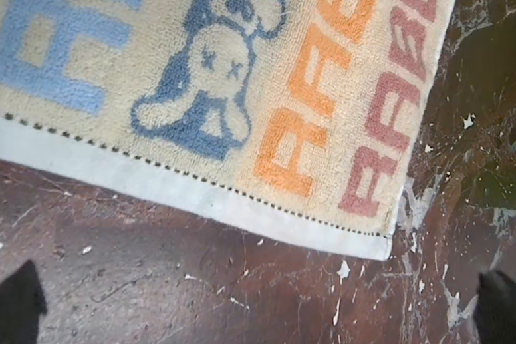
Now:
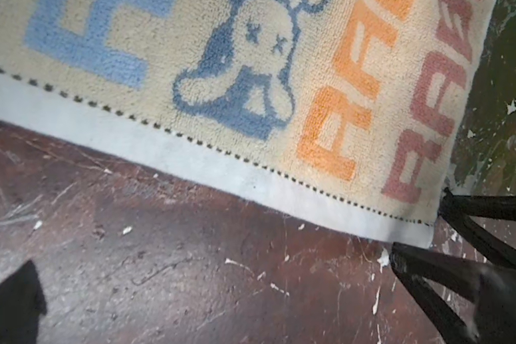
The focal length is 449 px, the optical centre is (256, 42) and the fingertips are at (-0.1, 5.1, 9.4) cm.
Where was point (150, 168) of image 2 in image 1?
[110, 189]
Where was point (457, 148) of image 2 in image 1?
[414, 163]
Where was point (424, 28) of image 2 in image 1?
[377, 50]
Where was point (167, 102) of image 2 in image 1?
[125, 127]
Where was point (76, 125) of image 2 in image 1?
[35, 151]
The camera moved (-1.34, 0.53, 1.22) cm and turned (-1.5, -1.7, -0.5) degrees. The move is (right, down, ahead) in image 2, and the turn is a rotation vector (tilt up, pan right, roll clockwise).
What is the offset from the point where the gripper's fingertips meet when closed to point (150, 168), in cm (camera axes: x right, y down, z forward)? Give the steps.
Same point in image 1: (110, 189)
Lens distortion: small
Corrected for the turn = (110, 189) rotated by (1.5, 1.7, 0.5) degrees = (125, 174)
Parallax in x = 125 - 150 = -25 px
Pixels from centre = 125 - 256 = -131 px
Depth = (focal length · move right - pixels from centre · move ahead) / parallax = (449 · (-1.34) - (-131) · 1.22) / (-25) = (-601.66 - (-159.82)) / (-25) = -441.84 / (-25) = 17.7 cm
Right of the camera ≈ -4.1 cm
Down from the camera ≈ 4.6 cm
Offset = (right, down, depth) - fingertips = (-4.1, 4.6, 17.7) - (-0.1, 5.1, 9.4) = (-4.0, -0.5, 8.3) cm
Would closing now pinch that exact spot? no
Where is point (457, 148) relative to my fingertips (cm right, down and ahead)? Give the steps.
Same point in image 1: (414, 163)
Lens distortion: small
Corrected for the turn = (414, 163) rotated by (1.5, 1.7, 0.5) degrees = (427, 153)
Parallax in x = 427 - 457 = -30 px
Pixels from centre = 427 - 256 = 171 px
Depth = (focal length · move right - pixels from centre · move ahead) / parallax = (449 · (-1.34) - 171 · 1.22) / (-30) = (-601.66 - 208.62) / (-30) = -810.28 / (-30) = 27.0 cm
Right of the camera ≈ 12.1 cm
Down from the camera ≈ 5.9 cm
Offset = (right, down, depth) - fingertips = (12.1, 5.9, 27.0) - (-0.1, 5.1, 9.4) = (12.2, 0.8, 17.6) cm
Would closing now pinch that exact spot? no
